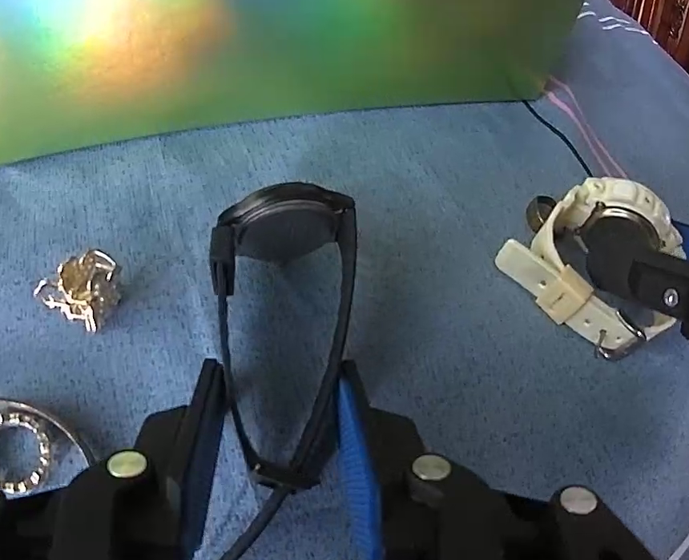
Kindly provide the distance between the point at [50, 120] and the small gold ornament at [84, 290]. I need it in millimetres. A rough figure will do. Measured point to point, the point at [50, 120] and the small gold ornament at [84, 290] are 72 millimeters apart.
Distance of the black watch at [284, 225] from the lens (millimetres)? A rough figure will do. The image puts the black watch at [284, 225] at a depth of 130 millimeters.
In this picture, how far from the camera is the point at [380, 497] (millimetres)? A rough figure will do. The point at [380, 497] lies at roughly 78 millimeters from the camera.
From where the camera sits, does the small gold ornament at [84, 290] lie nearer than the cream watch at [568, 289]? Yes
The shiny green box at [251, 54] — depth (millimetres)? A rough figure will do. The shiny green box at [251, 54] appears at a camera distance of 158 millimeters.
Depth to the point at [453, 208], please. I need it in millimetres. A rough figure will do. The distance between the camera and the point at [453, 208] comes out to 187 millimeters.
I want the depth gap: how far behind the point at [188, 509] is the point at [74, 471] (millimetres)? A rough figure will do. Measured from the camera, the point at [74, 471] sits behind the point at [188, 509] by 31 millimeters.
